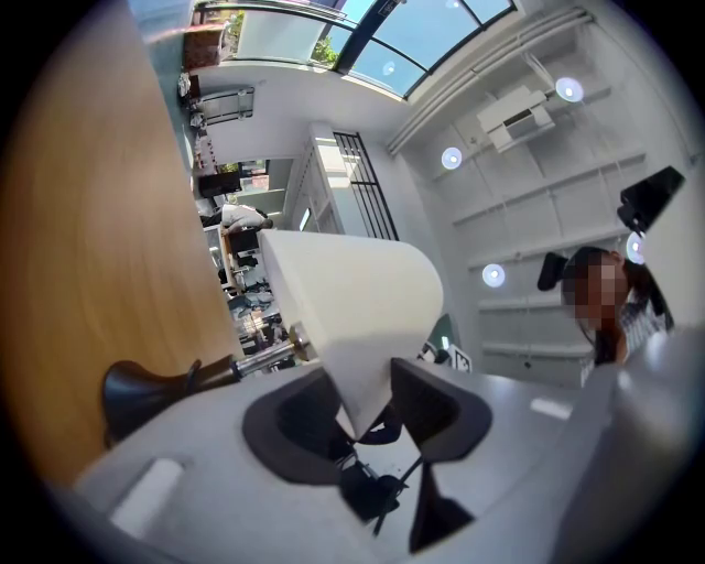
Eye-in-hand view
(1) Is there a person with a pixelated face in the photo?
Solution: Yes, there is.
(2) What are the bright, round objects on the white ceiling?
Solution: Ceiling lights.
(3) When you look at this picture and think about how far things are from the camera, which would you say is nearer, the point at (440, 149) or the metal stem seen at (259, 356)?
Solution: The metal stem seen at (259, 356)
(4) Does the point at (489, 248) lie beyond 6 ft of the camera? Return a boolean.
Solution: True
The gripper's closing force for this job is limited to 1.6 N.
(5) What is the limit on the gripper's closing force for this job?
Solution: The closing force is limited to 1.6 N.
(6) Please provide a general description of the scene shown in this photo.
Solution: A wide-angle camera on a gripper looks out over a bright indoor workspace, with the room appearing turned on its side. Dark gripper fingers are positioned around a white tapered object with a metal stem and a black base, beside a wooden surface. People, desks, large windows and a white ceiling with round lights are visible in the background.
